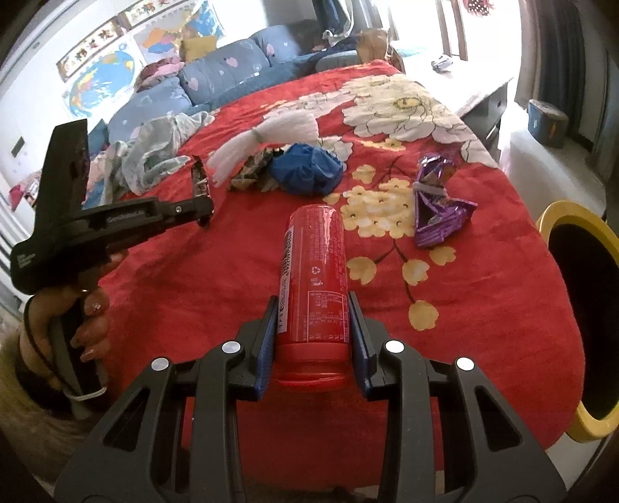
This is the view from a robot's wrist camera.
Question: Tell me the distance between the camera and the purple wrapper. Reply in plain English. Not visible? Then just say 'can't see it'.
Answer: From the lens, the purple wrapper is about 0.140 metres away.

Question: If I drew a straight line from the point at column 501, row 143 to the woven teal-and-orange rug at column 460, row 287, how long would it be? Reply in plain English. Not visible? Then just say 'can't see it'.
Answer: can't see it

Question: Locate a red bedspread and estimate the distance from the camera (m). Not visible? Then just say 'can't see it'.
Answer: column 194, row 279, 0.181 metres

Question: Locate a red can with one point. Not visible? Then just say 'can't see it'.
Answer: column 315, row 286

Question: Give the pixel coordinates of a crumpled blue wrapper. Not visible? Then just say 'can't see it'.
Answer: column 306, row 170

Question: Please tell me the depth of the point at column 317, row 143 as seen from the camera. Reply in plain English.
Answer: The point at column 317, row 143 appears at a camera distance of 0.258 metres.

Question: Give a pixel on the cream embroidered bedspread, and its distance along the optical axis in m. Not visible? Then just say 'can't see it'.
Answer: can't see it

